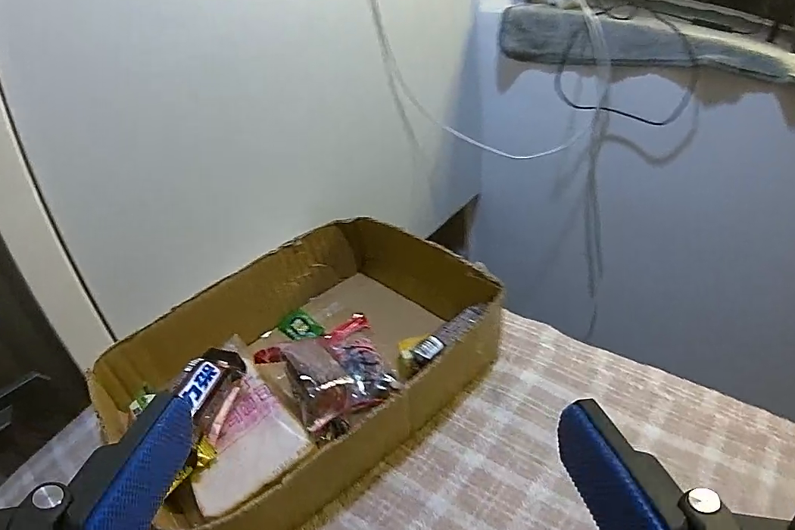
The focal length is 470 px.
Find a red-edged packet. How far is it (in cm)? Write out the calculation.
Position in the image: (337, 374)
Edges: (311, 338), (348, 414)
Size in the image = sqrt((348 - 311)^2 + (414 - 338)^2) = 85 px
Real size: about 5.2 cm
Distance from the camera = focal length * real size / size in the image = 470 * 5.2 / 85 = 28.8 cm
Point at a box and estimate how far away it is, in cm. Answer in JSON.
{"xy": [434, 279], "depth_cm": 36.1}
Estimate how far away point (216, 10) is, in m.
0.330
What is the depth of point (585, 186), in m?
0.659
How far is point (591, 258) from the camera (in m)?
0.712
